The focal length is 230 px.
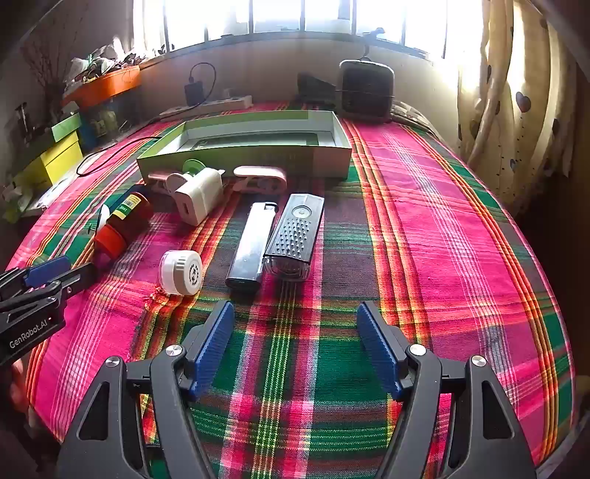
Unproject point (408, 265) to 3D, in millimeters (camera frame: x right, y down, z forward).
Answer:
(80, 12, 145)

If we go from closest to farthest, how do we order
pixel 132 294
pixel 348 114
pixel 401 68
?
pixel 132 294 < pixel 348 114 < pixel 401 68

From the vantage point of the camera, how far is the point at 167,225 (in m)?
0.18

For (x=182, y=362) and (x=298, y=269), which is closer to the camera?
(x=182, y=362)

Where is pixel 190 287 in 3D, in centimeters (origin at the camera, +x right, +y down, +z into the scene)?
(-5.9, 2.3, 12.0)

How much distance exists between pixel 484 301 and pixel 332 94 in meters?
0.56

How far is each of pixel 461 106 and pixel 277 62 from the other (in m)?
0.49

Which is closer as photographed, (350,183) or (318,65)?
(350,183)

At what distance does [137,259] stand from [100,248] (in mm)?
35

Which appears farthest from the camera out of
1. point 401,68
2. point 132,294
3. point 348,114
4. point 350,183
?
point 401,68

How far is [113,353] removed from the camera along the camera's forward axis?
9.5cm

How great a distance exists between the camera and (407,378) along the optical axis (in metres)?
0.06

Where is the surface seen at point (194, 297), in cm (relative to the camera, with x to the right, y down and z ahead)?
(-6.1, 3.1, 12.9)

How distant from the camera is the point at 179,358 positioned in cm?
6.6

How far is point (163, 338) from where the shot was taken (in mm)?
108

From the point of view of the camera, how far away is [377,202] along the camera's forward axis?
19.4cm

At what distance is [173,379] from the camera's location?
56mm

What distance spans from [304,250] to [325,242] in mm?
37

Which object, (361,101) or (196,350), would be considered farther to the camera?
(361,101)

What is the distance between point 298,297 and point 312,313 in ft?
0.04

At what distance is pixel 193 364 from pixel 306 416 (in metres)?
0.06

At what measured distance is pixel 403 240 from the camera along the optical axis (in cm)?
16.2

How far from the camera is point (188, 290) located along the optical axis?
0.12 m
